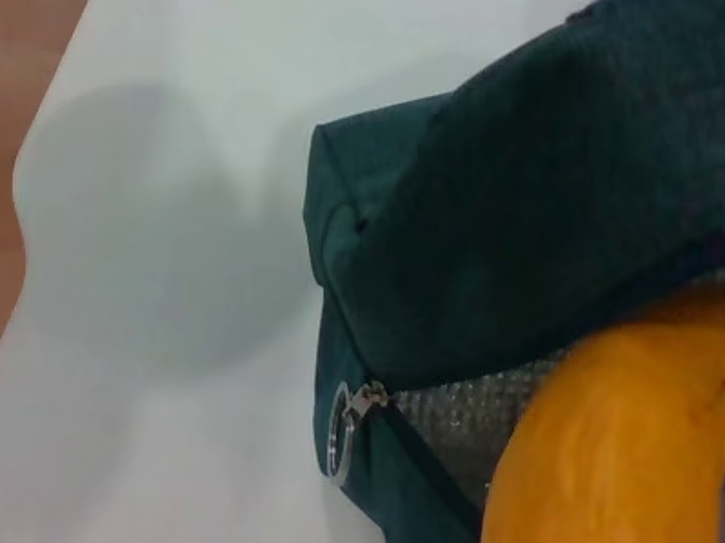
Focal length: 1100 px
Tell me how far into the scene the spot at pixel [284, 271] sits, measured from the camera.
a. 44.3 cm b. 20.7 cm
-> a.
Is the spot at pixel [682, 186] set back farther from the camera than the spot at pixel [17, 51]?
a. No b. Yes
-> a.
What's the distance to the spot at pixel [44, 49] from the camera position?
a. 153.4 cm b. 274.0 cm
-> a.
